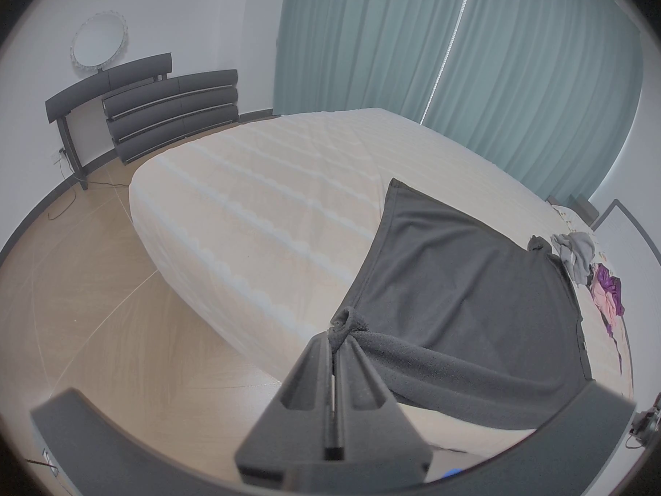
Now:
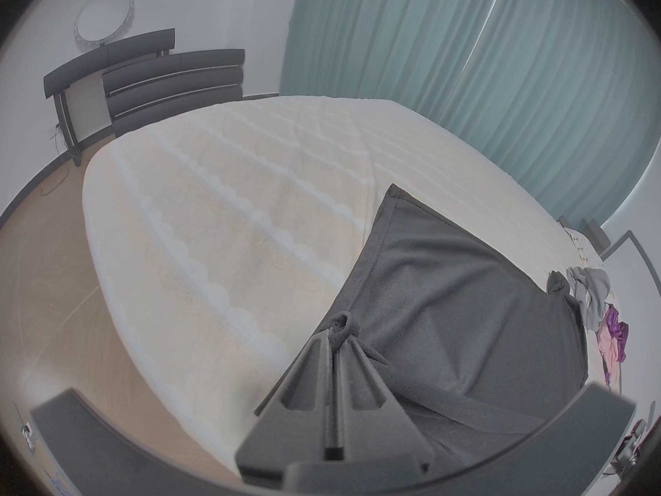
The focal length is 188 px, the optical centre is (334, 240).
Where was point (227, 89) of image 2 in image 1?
[224, 108]
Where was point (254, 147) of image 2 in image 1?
[289, 159]
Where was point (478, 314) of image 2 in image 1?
[465, 257]
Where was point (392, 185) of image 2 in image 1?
[393, 179]
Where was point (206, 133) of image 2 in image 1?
[246, 150]
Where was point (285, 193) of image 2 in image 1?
[323, 189]
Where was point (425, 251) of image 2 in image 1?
[421, 219]
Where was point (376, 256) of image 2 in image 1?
[390, 221]
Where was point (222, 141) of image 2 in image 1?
[262, 155]
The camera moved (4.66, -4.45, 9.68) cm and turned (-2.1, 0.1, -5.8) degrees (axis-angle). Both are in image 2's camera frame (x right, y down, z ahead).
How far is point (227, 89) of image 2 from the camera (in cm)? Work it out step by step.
Match in image 1: (224, 108)
Lens distortion: too large to triangulate
Depth ≈ 128.2 cm
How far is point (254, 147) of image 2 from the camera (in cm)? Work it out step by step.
Match in image 1: (289, 159)
Lens distortion: too large to triangulate
Depth ≈ 25.6 cm
